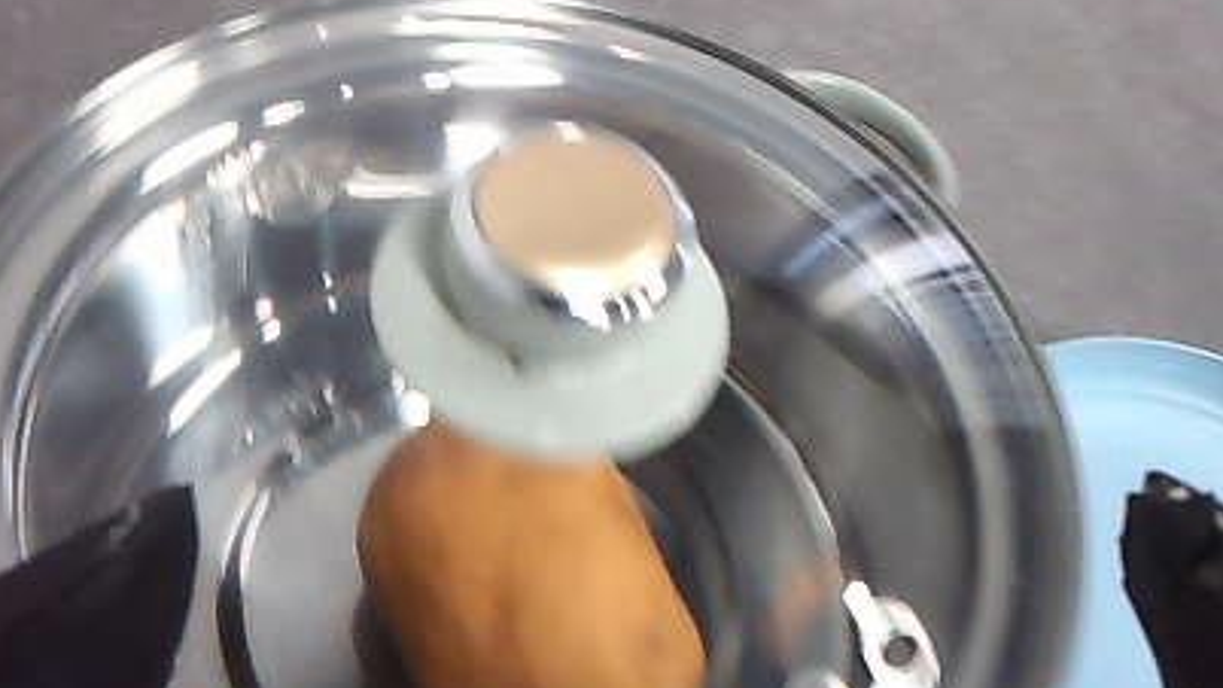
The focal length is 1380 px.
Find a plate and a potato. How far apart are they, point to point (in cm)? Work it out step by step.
Plate: pixel (1188, 412), depth ≈ 50.4 cm
Potato: pixel (527, 595), depth ≈ 30.6 cm
Offset across the image ≈ 22.1 cm
Depth offset = 50.4 - 30.6 = 19.8 cm
Straight-line distance = √(offset across the image² + depth offset²) = √(22.1² + 19.8²) = 29.7 cm
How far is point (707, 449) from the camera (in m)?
0.403
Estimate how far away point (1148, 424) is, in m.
0.498
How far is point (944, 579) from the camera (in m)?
0.319
